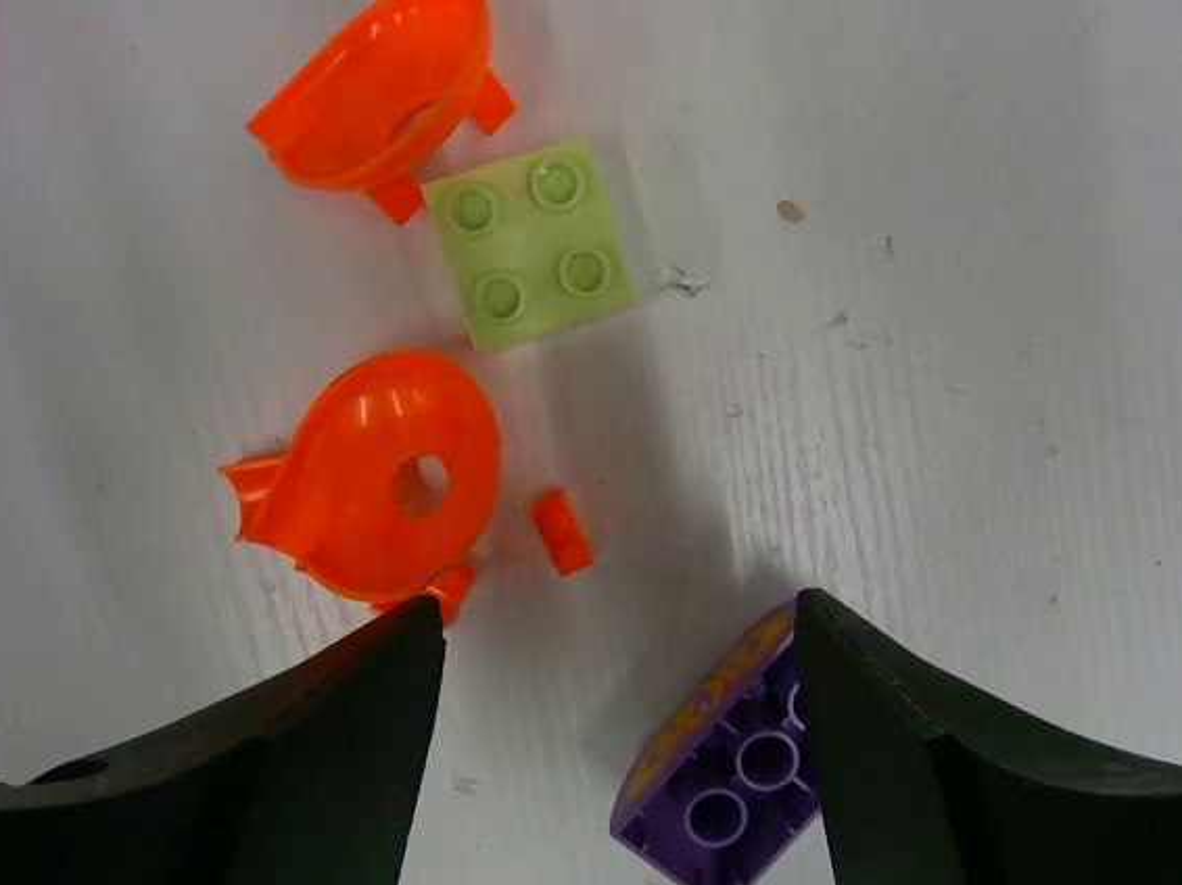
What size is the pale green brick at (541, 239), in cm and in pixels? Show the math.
Real size ≈ 3.2 cm
Endpoints: (516, 157), (569, 329)
Apparent size = √((569 - 516)² + (329 - 157)²) = 180 px
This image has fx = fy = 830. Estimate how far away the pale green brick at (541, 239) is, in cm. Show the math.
Depth = focal length · real size / apparent size = 830 · 3.2 / 180 = 14.8 cm
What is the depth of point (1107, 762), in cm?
7.3
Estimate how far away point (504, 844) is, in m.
0.188
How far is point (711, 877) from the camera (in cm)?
17.0
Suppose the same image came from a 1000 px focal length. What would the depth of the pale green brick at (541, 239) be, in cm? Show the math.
Depth = focal length · real size / apparent size = 1000 · 3.2 / 180 = 17.8 cm
